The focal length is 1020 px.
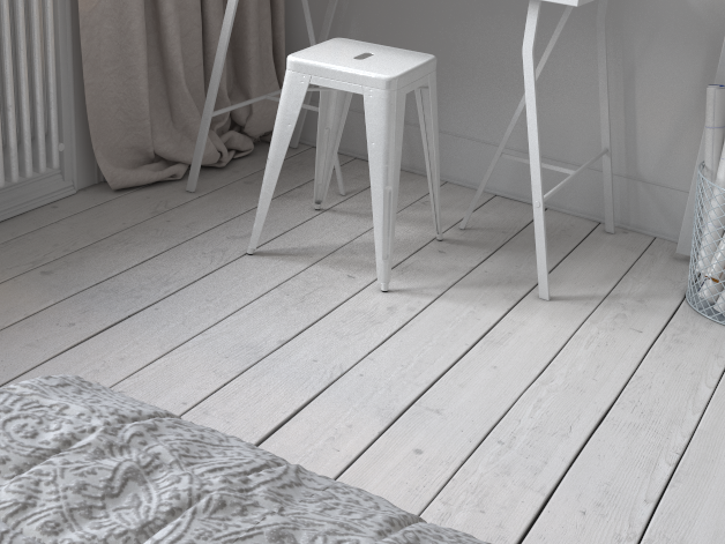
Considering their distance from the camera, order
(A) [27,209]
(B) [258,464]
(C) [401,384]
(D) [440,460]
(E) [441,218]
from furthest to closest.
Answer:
(E) [441,218] > (A) [27,209] > (C) [401,384] > (D) [440,460] > (B) [258,464]

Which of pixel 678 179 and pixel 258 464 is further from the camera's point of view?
pixel 678 179

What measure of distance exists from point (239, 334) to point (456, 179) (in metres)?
1.26

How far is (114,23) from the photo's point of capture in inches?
112

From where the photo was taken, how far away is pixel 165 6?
9.43ft

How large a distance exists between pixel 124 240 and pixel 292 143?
3.16 ft

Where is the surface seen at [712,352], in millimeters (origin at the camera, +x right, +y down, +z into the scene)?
(830, 191, 2418)

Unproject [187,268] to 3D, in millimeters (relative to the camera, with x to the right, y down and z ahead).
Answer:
(-443, -9, 2600)

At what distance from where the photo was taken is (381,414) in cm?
206

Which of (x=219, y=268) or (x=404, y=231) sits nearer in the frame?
(x=219, y=268)

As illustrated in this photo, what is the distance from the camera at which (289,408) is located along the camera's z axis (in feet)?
6.74

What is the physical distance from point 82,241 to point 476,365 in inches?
43.7

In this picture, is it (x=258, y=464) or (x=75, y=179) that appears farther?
(x=75, y=179)

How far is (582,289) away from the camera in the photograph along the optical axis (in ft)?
8.79

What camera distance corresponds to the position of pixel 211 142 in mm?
3164

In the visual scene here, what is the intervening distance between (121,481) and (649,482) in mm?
1318

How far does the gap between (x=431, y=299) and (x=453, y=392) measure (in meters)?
0.43

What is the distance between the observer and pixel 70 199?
9.69 feet

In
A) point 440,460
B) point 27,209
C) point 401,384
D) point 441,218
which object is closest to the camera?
point 440,460

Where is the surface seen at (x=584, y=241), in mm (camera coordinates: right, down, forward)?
(649, -88, 2978)

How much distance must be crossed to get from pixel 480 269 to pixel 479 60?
78 cm

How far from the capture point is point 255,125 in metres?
3.36

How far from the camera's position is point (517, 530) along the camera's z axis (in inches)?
69.5
